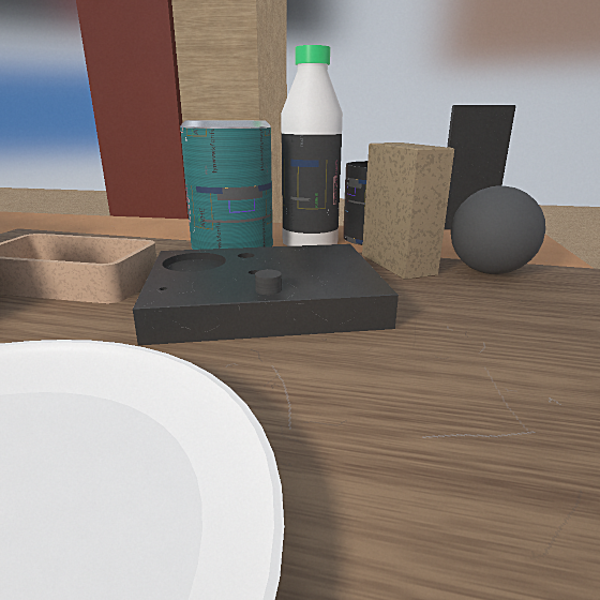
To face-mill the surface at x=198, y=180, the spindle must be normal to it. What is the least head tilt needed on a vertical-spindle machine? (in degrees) 90°
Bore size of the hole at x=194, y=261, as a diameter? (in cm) 4.3 centimeters
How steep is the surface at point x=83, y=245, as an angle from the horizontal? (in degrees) 90°
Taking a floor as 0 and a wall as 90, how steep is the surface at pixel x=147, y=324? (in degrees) 90°
